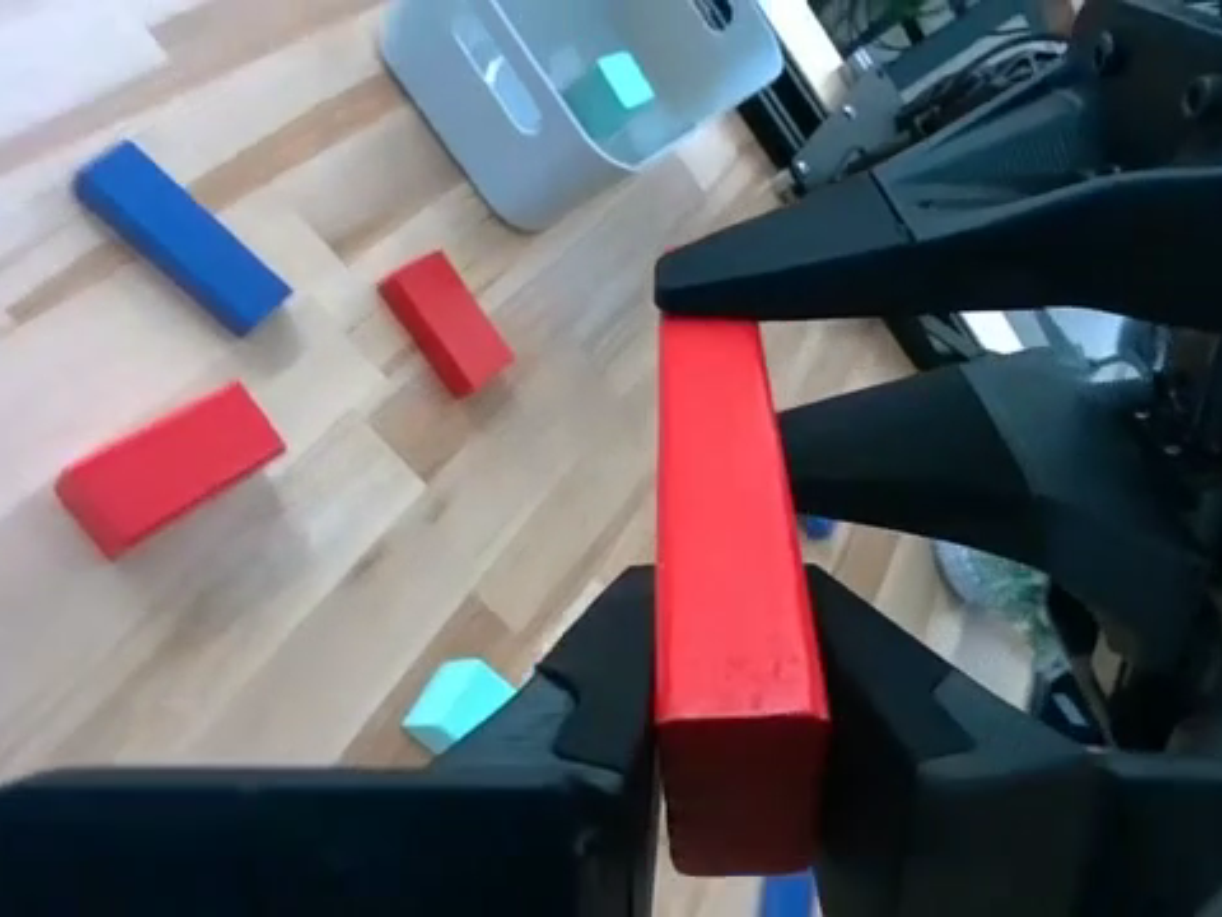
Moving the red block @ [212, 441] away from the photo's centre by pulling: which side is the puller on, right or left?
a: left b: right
a

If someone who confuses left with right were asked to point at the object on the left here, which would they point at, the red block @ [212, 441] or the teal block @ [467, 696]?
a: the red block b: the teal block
b

